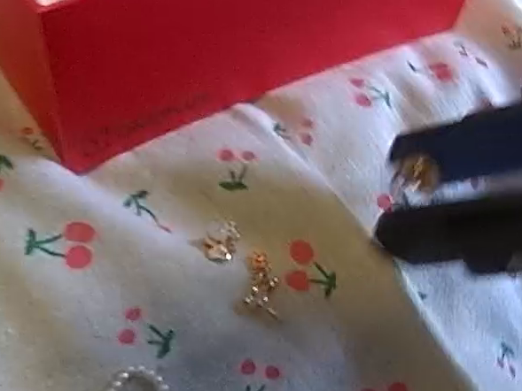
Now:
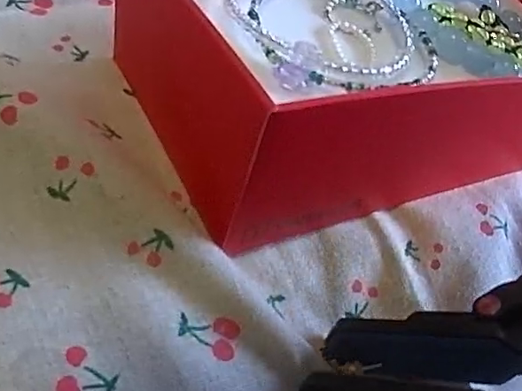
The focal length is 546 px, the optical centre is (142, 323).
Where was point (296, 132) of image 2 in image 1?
[82, 29]
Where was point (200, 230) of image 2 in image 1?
[50, 155]
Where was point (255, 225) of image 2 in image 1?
[92, 135]
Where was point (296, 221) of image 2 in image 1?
[141, 125]
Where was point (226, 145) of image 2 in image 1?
[34, 64]
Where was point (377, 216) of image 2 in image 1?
[239, 107]
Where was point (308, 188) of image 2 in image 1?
[131, 87]
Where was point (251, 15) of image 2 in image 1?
out of view
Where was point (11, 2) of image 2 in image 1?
out of view
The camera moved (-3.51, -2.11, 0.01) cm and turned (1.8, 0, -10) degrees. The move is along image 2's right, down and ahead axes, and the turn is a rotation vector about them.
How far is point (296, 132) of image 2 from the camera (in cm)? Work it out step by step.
Match in image 1: (82, 29)
Lens distortion: too large to triangulate
Depth by eye ≈ 10.8 cm
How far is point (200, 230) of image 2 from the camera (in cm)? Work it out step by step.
Match in image 1: (50, 155)
Lens distortion: too large to triangulate
Depth by eye ≈ 14.8 cm
